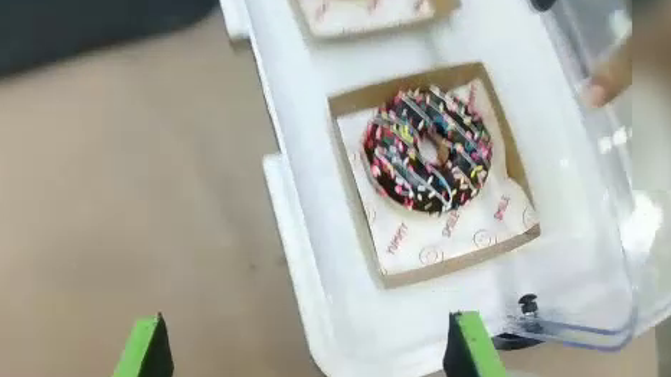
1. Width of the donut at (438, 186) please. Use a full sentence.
For the donut at (438, 186), the width is 91 mm.
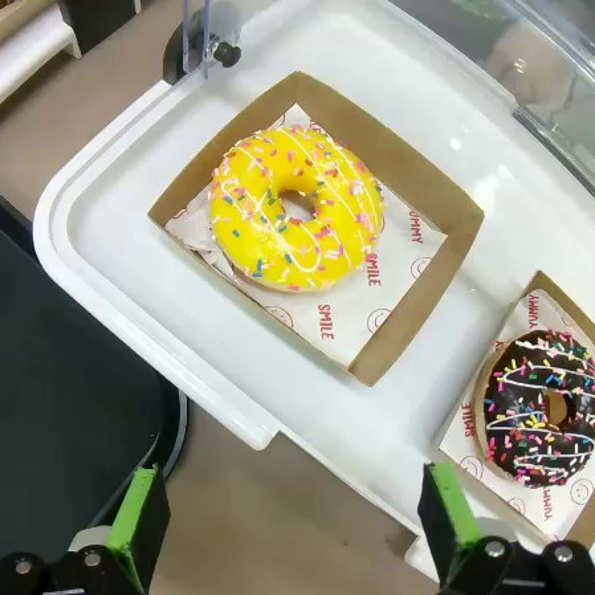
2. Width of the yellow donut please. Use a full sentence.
For the yellow donut, the width is 89 mm.
